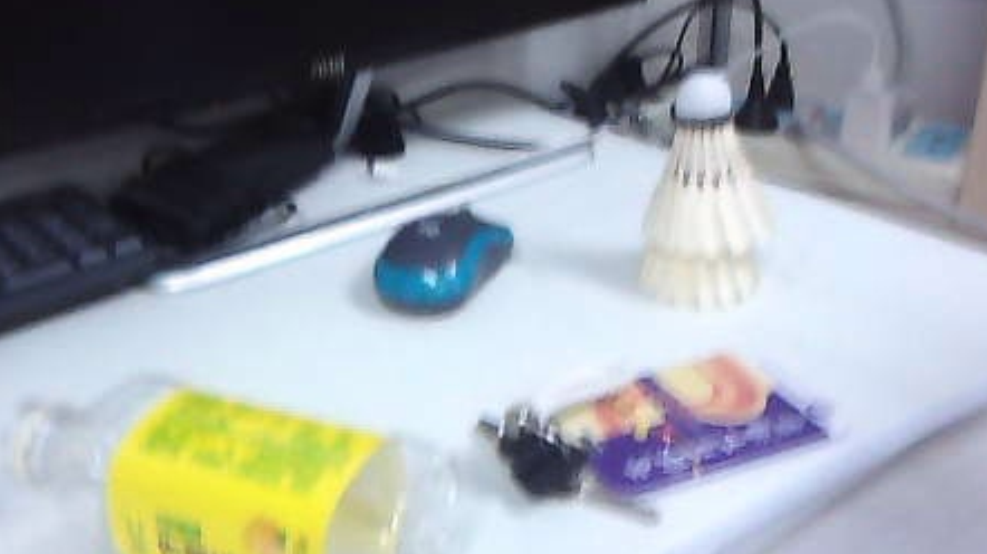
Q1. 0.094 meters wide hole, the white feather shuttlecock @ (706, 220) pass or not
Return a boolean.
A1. True

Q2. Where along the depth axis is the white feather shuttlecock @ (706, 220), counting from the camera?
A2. 0.497 meters.

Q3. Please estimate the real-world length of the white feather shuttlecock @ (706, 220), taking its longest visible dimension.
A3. 0.094 meters.

